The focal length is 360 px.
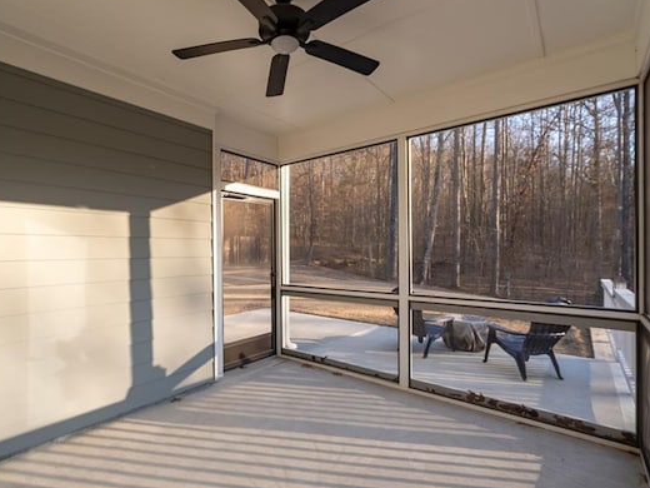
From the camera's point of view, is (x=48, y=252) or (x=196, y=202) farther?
(x=196, y=202)

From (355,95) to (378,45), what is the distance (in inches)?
32.5

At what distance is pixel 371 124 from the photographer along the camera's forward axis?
146 inches

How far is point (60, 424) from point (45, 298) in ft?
3.11

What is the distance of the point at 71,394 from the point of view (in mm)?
2542

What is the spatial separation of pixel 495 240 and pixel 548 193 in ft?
1.73

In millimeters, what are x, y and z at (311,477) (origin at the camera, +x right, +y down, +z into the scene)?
(-84, 1427, 2134)

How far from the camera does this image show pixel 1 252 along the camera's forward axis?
223 cm

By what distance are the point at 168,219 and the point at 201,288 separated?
2.53 feet

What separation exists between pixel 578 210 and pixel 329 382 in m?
2.67

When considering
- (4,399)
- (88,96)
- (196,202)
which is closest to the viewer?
(4,399)

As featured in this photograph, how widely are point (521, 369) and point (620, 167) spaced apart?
1.78 metres

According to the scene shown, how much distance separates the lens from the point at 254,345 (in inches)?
168

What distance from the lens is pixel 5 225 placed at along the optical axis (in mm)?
2254

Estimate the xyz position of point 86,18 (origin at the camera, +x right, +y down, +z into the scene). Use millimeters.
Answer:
(-1478, -1395, 2153)

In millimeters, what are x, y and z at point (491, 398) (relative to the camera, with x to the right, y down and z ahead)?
(1432, 1338, 3124)

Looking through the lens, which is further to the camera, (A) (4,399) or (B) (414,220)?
(B) (414,220)

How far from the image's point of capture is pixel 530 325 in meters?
3.03

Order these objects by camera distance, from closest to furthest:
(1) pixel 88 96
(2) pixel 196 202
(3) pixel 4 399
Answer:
(3) pixel 4 399
(1) pixel 88 96
(2) pixel 196 202

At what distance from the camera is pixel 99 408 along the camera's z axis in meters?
2.70

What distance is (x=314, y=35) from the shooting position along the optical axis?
8.00ft

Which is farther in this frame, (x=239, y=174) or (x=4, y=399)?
(x=239, y=174)

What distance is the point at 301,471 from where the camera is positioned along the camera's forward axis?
2.19m
